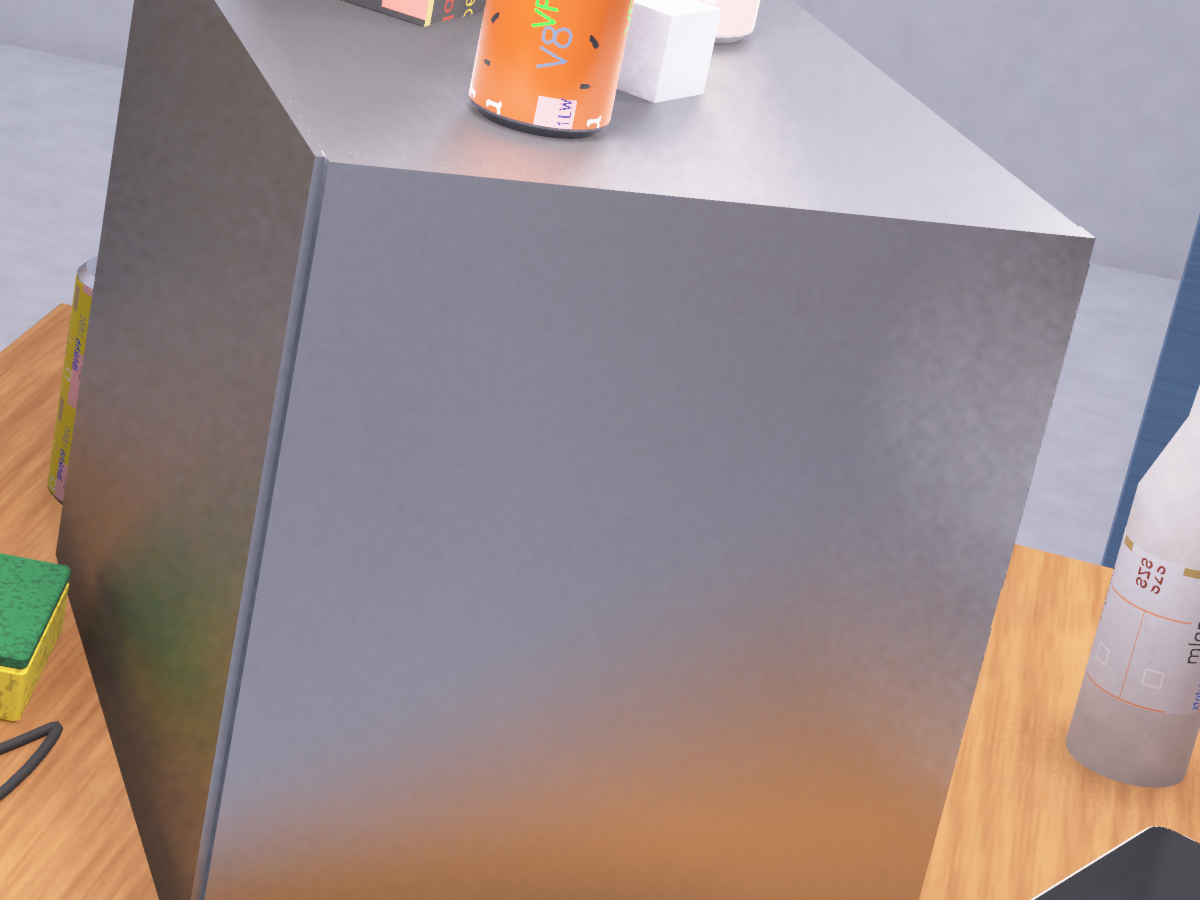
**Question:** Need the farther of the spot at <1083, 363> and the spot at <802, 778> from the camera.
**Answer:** The spot at <1083, 363> is the more distant one.

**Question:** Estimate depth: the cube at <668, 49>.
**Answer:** 45.7 in, roughly.

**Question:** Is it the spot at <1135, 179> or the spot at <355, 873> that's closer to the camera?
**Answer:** The spot at <355, 873>, I think.

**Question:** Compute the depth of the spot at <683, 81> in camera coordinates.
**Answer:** Its depth is about 46.4 in.

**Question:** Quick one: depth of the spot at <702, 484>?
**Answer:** Close to 43.4 in.

